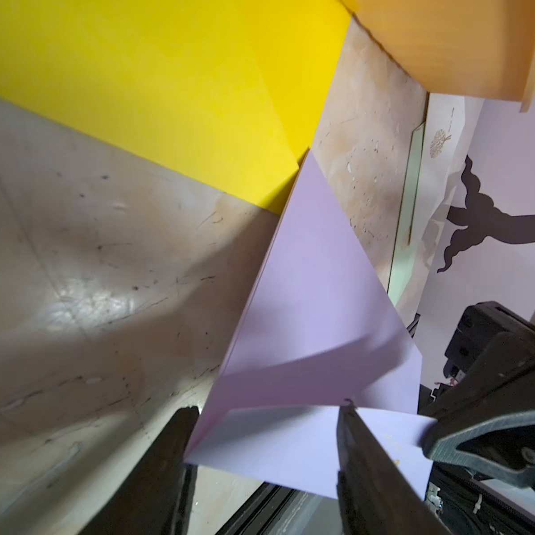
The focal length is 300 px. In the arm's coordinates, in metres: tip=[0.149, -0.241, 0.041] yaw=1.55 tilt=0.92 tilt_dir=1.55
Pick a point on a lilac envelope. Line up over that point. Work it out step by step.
Lilac envelope: pixel (313, 286)
Where the gripper would land: (262, 426)
Error right in the picture ≈ 0.051 m
Error up in the picture ≈ 0.018 m
Picture right, in the arm's axes = (cos(yaw), sin(yaw)) = (cos(1.55), sin(1.55)) = (0.021, 1.000)
Picture up, in the arm's axes = (-sin(yaw), cos(yaw)) = (-1.000, 0.021)
Move = error right · picture right + error up · picture up = 0.051 · (0.021, 1.000) + 0.018 · (-1.000, 0.021) = (-0.017, 0.051) m
Goal = tip + move = (0.149, -0.241) + (-0.017, 0.051) = (0.132, -0.190) m
Length of the move = √((-0.017)² + 0.051²) = 0.054 m
Lined up before moving (within 0.02 m)? 0.054 ≥ 0.02, so no
